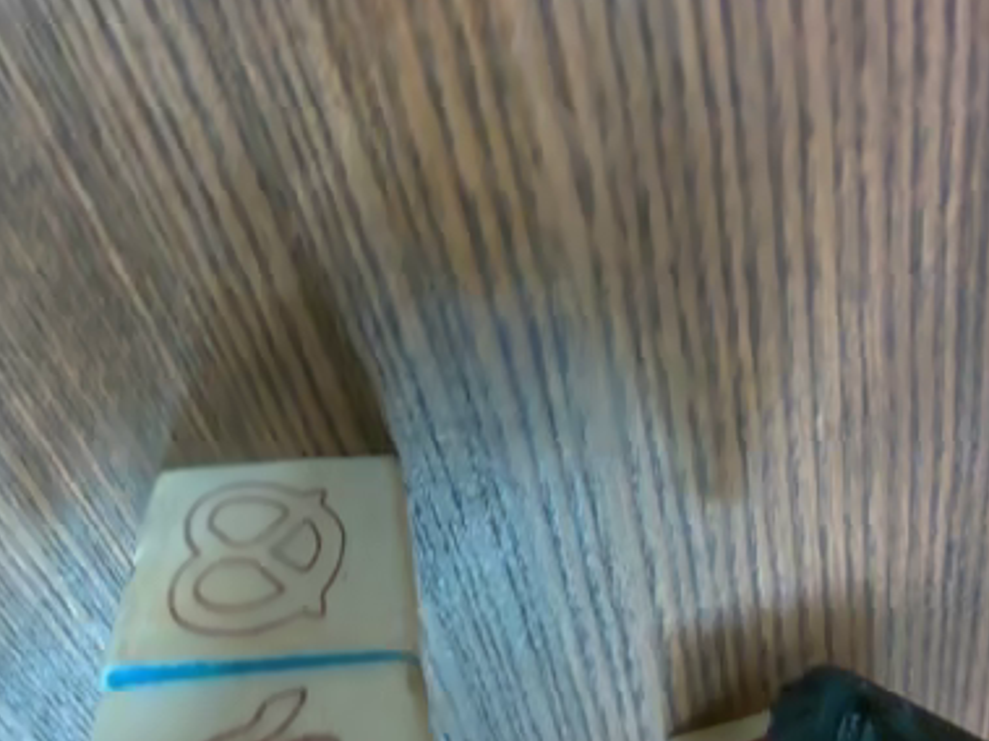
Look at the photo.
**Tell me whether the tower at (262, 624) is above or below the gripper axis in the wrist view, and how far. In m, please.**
up by 0.020 m

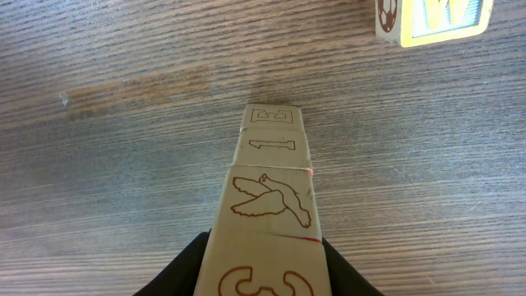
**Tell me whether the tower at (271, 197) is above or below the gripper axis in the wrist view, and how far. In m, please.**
up by 0.023 m

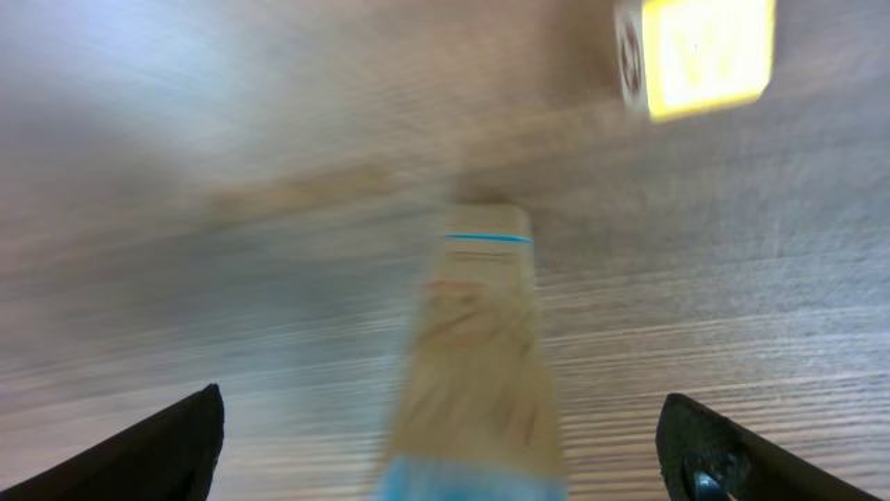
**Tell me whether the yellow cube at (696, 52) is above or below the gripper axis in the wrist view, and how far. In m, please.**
up by 0.070 m

